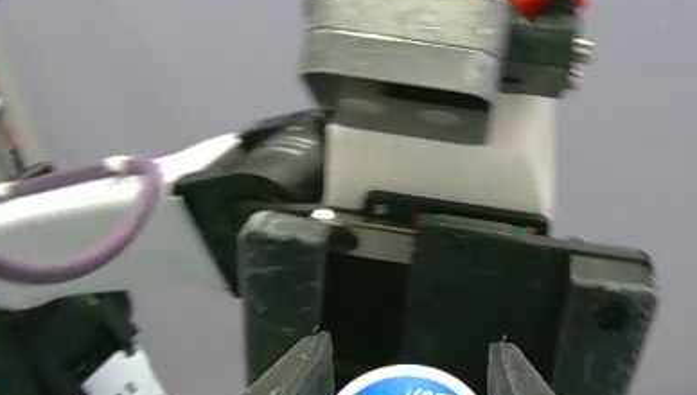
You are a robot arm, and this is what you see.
the point at <344, 35> / the point at <178, 379> distance (meters):
0.74
greater camera distance (the point at <503, 158>, the point at <94, 300>):
point at <94, 300>
depth to the point at <660, 388> (meters):
0.77
distance from camera to the point at <467, 342> (meters):
0.20
range to the point at <344, 35> (meters):
0.17
closer to camera (the point at <178, 379> vs the point at <606, 252>):
point at <606, 252>
real distance the point at <660, 388> to the point at <503, 158> (meters):
0.68
